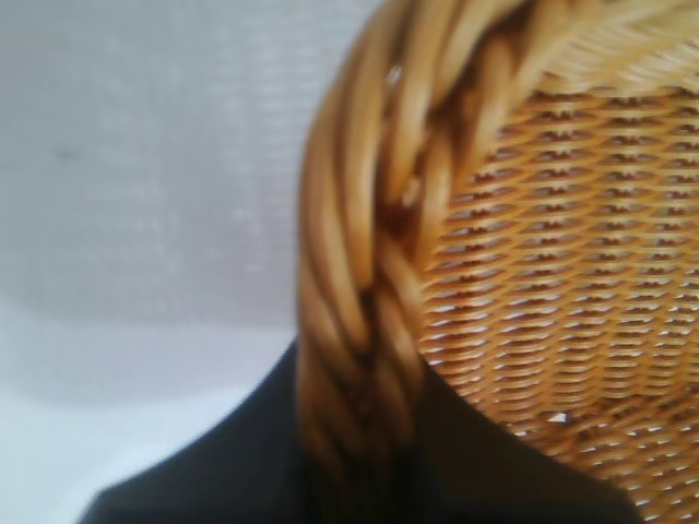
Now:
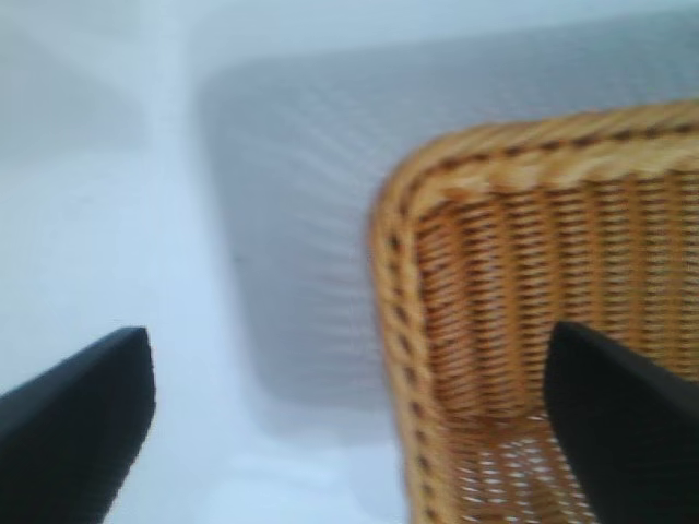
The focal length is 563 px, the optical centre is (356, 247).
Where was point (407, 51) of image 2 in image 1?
out of view
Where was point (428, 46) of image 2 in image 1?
out of view
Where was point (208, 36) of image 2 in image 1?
out of view
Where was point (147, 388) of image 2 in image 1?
on the gripper
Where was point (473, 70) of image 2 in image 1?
out of view
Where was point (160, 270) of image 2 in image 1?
out of view
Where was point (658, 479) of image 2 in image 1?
on the gripper
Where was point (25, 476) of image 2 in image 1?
on the gripper
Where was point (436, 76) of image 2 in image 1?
out of view
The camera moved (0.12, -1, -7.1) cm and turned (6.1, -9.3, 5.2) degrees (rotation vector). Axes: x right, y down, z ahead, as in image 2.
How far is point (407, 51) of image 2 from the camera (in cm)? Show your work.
Same point in image 1: out of view, so can't triangulate
Estimated depth ≈ 26.2 cm
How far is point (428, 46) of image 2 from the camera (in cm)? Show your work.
Same point in image 1: out of view, so can't triangulate
Estimated depth ≈ 26.3 cm
